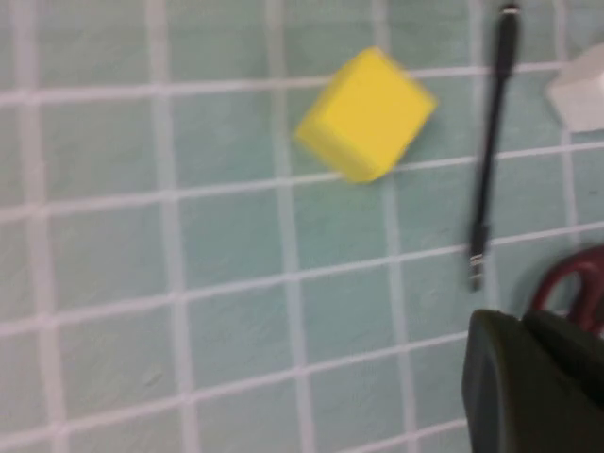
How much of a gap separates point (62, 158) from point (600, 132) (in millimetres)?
255

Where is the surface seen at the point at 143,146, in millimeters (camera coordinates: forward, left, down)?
(232, 62, -37)

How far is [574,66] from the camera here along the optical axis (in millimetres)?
282

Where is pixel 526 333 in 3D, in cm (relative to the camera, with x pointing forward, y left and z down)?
(9.9, -3.9, 1.6)

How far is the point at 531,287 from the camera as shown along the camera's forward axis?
0.923 feet

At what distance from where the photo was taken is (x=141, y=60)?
0.761 feet

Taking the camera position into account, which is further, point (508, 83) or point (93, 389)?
point (508, 83)

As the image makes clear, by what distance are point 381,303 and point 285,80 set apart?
107 mm

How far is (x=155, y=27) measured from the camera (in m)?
0.23

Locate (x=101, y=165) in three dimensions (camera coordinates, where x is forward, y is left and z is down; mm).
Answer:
(227, 78, -29)

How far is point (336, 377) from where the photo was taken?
9.97 inches

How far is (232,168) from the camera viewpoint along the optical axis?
24.2 centimetres

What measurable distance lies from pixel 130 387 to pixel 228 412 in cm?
4.1

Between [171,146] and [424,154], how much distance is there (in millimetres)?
115

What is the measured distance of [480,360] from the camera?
0.355 feet

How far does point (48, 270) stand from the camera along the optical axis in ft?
0.73

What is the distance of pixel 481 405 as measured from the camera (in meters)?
0.11

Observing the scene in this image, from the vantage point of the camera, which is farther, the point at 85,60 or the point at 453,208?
the point at 453,208

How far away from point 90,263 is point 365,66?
0.432ft

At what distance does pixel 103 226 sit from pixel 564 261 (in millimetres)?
214
